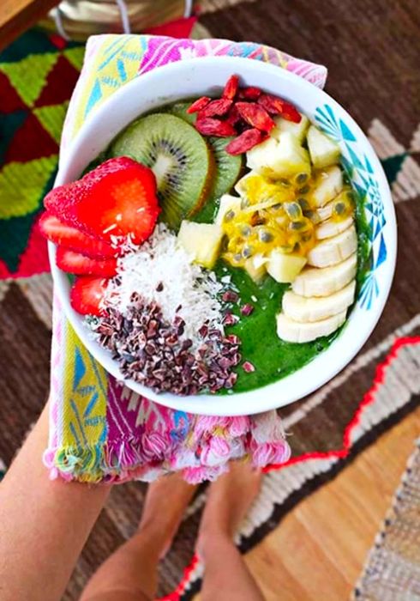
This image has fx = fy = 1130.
Is the separation between the smoothie bowl at x=220, y=237 and the camera under 68 centimeters? Yes or no?
Answer: yes
Is the separation between the cacao nib pile at x=167, y=351 and the camera under 66 centimeters? Yes or no?
Answer: yes
Is the separation between the coconut flake pile at x=167, y=283 and the camera under 100 centimeters? Yes or no?
Answer: yes
